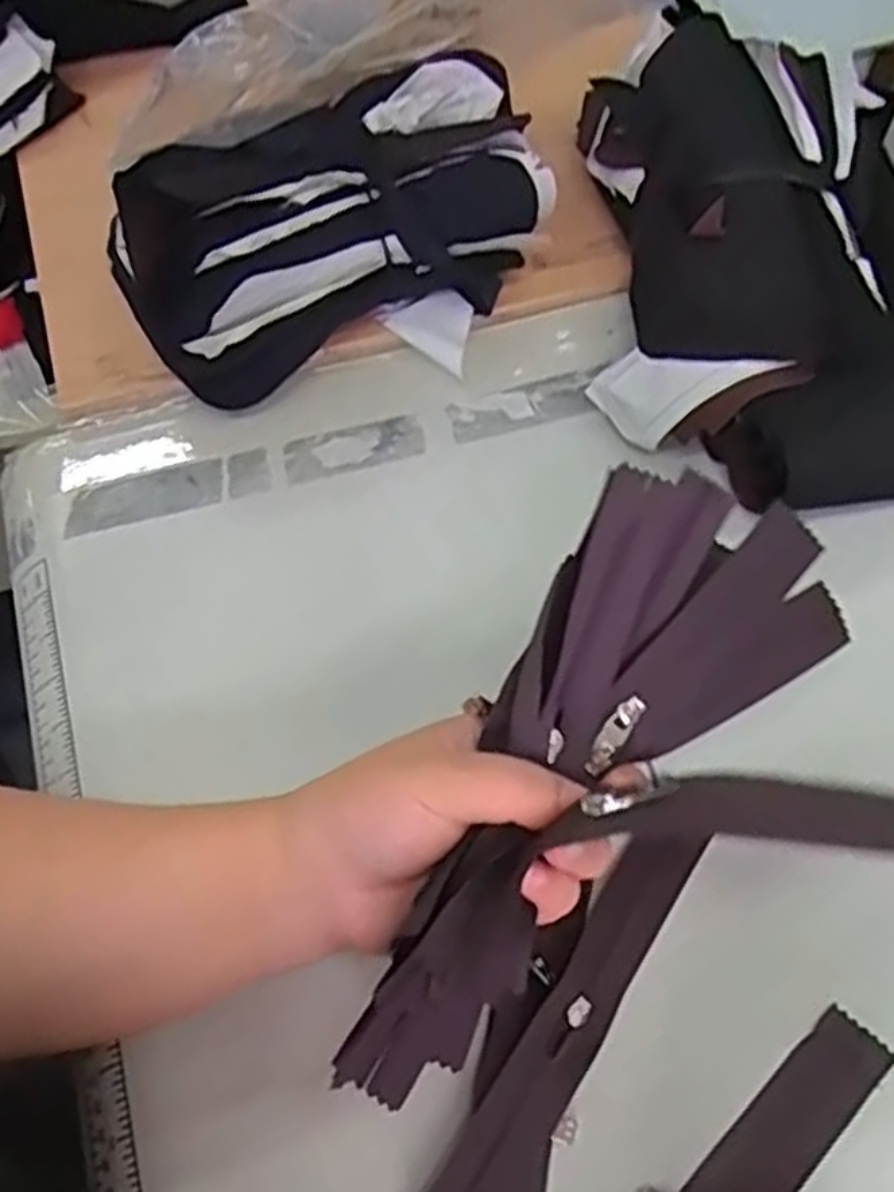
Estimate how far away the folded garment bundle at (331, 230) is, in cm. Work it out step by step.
Opposite edges: (130, 312), (538, 154)
True size ~ 24.3 cm
Size in the image = sqrt((538 - 130)**2 + (312 - 154)**2) = 438 px
Focal length ~ 950 px
Depth = focal length * true size / size in the image = 950 * 24.3 / 438 = 52.7 cm
